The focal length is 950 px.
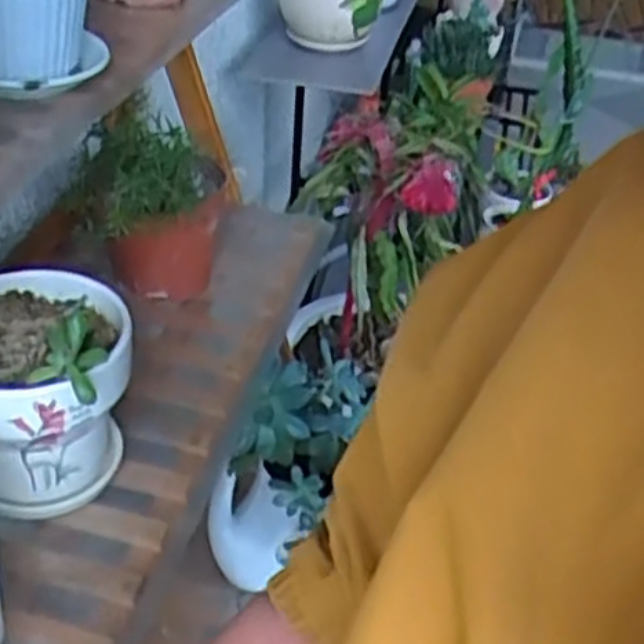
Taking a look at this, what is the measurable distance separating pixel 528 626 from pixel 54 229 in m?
0.641

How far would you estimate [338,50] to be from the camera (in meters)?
1.281

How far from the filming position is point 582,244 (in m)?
0.251

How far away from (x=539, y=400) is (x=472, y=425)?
20mm

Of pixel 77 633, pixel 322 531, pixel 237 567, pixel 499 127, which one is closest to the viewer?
pixel 322 531

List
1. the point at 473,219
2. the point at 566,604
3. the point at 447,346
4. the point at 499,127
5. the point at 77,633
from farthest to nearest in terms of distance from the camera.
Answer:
the point at 499,127 > the point at 473,219 > the point at 77,633 > the point at 447,346 > the point at 566,604

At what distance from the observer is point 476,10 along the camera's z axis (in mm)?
1838

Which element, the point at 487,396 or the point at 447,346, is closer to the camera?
the point at 487,396

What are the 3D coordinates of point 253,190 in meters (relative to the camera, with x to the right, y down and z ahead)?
(-0.124, -0.236, 1.693)

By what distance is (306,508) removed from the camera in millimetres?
886

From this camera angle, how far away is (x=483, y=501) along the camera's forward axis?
0.819ft

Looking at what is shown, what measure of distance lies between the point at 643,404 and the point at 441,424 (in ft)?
0.249

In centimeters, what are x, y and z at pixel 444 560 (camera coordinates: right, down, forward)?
(3.3, 6.4, 25.6)

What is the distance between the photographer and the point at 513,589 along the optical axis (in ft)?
0.812

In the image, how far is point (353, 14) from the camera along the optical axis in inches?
48.95

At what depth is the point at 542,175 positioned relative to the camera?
1.680 m

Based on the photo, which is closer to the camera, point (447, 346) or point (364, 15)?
point (447, 346)

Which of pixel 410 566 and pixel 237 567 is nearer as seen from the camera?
pixel 410 566

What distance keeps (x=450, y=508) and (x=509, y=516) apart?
1.6 centimetres

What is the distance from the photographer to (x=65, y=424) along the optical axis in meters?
0.568

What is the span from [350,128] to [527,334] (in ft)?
2.875

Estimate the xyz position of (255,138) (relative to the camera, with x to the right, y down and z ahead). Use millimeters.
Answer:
(-112, -310, 1585)

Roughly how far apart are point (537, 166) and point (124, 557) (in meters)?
1.299
